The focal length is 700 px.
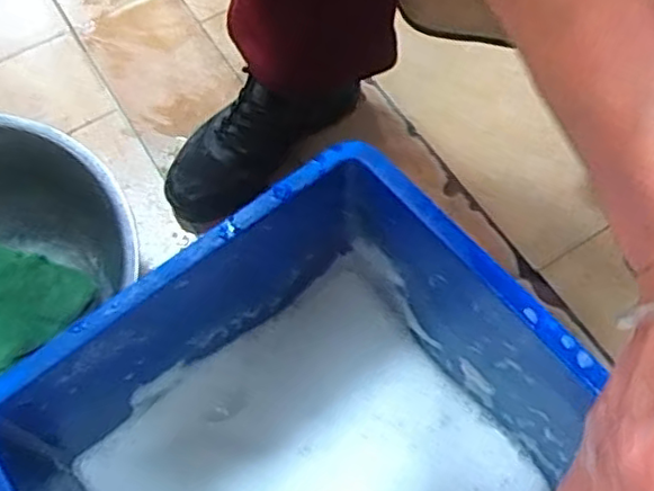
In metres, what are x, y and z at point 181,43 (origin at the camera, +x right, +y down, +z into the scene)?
(-0.194, -0.270, 0.931)

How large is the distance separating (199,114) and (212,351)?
0.358 m

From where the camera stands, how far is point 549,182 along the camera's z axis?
823 mm

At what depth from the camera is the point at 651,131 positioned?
220 millimetres

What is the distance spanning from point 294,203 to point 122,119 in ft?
1.380

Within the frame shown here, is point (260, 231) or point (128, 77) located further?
point (128, 77)

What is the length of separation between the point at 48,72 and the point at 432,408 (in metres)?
0.659

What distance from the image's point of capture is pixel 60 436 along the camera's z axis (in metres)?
0.554

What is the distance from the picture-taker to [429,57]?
886 mm

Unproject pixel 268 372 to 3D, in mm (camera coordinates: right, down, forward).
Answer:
(-55, 120, 659)

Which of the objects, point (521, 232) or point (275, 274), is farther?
point (521, 232)

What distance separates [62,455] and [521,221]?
531 mm

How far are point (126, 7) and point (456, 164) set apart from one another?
20.11 inches

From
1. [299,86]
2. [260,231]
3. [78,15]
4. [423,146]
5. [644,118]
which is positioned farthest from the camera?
[78,15]

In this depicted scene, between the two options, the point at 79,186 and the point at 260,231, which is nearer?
the point at 260,231

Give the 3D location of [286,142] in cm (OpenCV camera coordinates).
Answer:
(-4.7, -11.8, 80.4)

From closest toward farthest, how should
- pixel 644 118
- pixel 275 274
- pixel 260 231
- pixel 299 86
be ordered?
pixel 644 118 → pixel 260 231 → pixel 275 274 → pixel 299 86

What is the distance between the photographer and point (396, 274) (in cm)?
62.8

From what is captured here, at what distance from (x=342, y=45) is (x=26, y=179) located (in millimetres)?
392

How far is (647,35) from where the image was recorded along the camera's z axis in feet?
0.730

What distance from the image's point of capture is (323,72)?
0.735 metres

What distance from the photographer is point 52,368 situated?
0.481 metres

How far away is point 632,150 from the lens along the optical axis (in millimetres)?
224
